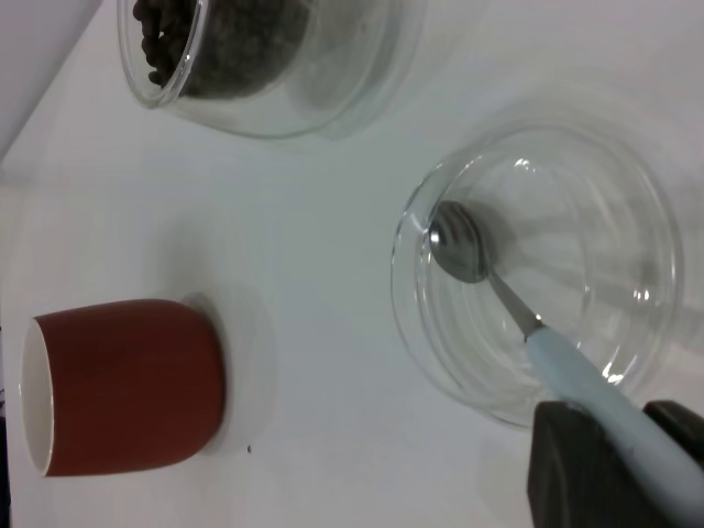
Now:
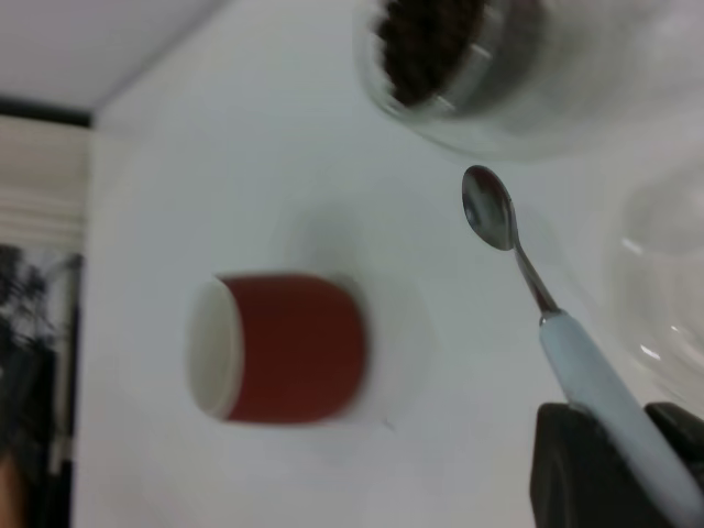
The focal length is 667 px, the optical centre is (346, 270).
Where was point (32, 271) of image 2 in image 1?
out of view
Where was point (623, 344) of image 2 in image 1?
[437, 323]
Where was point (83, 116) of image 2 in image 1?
out of view
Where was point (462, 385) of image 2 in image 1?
[308, 395]
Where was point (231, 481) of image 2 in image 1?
out of view
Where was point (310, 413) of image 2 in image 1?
[164, 450]
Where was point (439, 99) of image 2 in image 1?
[183, 72]
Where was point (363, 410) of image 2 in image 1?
[230, 439]
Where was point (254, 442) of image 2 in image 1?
[147, 490]
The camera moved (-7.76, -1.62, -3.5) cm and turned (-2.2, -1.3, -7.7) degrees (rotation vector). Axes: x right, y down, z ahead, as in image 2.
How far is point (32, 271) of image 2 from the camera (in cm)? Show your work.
Match in image 1: out of view, so can't triangulate
Depth by eye ~ 158.2 cm
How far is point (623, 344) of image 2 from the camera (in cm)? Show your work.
Match in image 1: (437, 323)
Lens distortion: small
With the camera's turn undone = (437, 323) rotated by (2.2, 1.3, 7.7) degrees = (446, 310)
Shift in x = 446 - 623 = -177 px
Pixels from centre = 446 - 346 = 100 px
Depth = (focal length * move right - pixels from centre * move ahead) / shift = (667 * (-7.76) - 100 * (-3.5)) / (-177) = (-5175.92 - (-350)) / (-177) = -4825.92 / (-177) = 27.3 cm
